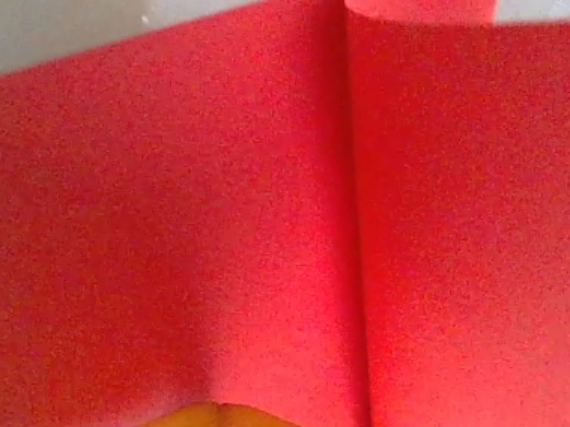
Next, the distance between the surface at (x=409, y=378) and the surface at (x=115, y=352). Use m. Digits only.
0.047

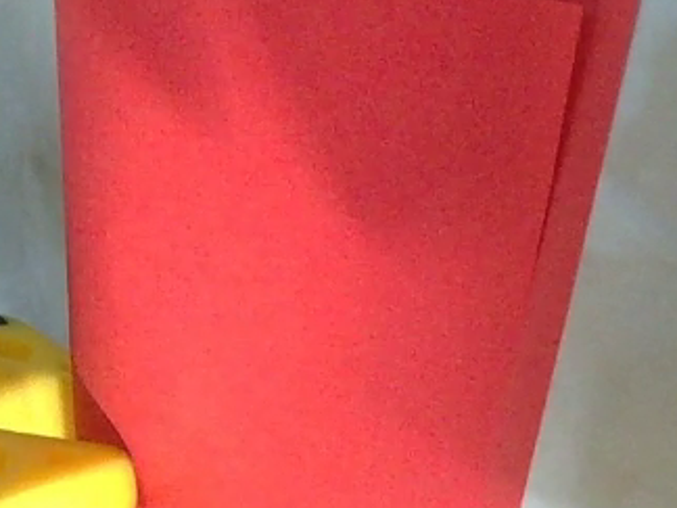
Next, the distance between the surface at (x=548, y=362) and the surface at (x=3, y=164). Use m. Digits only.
0.161

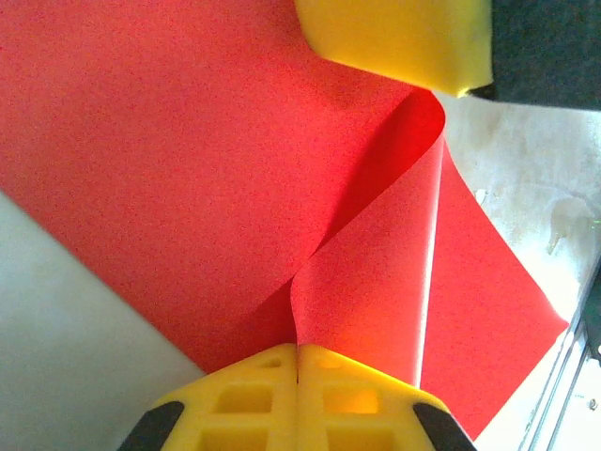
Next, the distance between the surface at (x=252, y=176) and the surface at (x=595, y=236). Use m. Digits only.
0.292

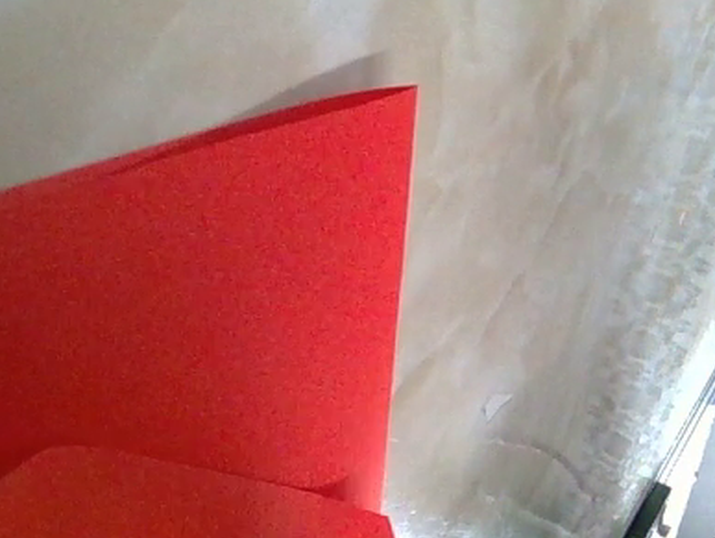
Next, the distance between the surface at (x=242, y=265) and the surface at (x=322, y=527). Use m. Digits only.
0.042

